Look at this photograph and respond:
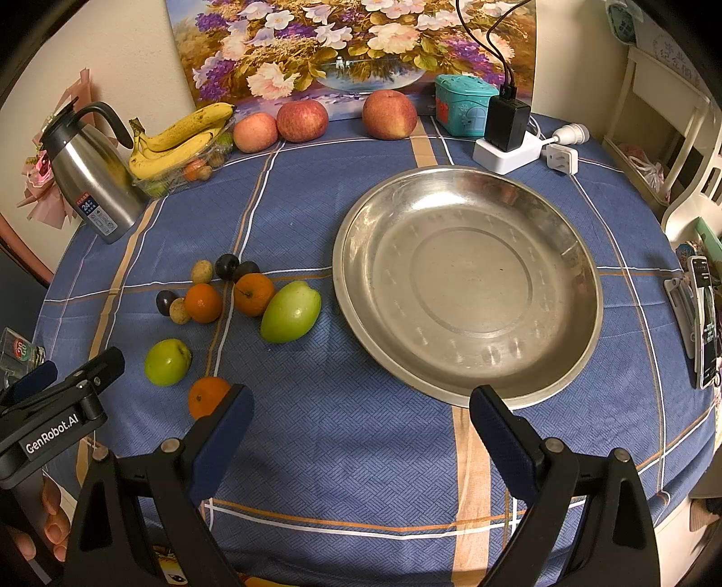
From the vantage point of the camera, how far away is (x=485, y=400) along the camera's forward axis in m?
0.092

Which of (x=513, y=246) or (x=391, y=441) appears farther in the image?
(x=513, y=246)

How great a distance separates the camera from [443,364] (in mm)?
193

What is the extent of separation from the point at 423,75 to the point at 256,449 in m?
0.512

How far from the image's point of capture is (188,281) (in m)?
0.258

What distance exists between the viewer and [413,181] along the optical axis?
24.6 centimetres

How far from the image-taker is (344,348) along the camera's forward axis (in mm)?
207

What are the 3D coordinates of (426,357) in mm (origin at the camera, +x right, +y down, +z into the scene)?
(48, 34, 195)

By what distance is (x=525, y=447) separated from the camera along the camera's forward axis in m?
0.064

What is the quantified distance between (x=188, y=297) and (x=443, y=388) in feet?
0.718

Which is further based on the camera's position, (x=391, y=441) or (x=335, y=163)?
(x=335, y=163)

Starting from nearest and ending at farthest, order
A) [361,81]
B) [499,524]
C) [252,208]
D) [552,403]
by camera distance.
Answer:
[499,524] → [552,403] → [252,208] → [361,81]

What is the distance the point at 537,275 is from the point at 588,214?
0.502 ft

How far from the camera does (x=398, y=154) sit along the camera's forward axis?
0.306 m

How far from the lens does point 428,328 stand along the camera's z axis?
20.6 centimetres

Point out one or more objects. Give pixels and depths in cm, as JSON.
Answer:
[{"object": "blue tablecloth", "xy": [384, 434], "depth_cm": 17.5}, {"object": "steel plate", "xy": [361, 289], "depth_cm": 21.2}]

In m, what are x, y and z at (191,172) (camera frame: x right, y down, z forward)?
(-0.261, -0.213, 0.331)

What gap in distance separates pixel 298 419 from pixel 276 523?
0.084 metres
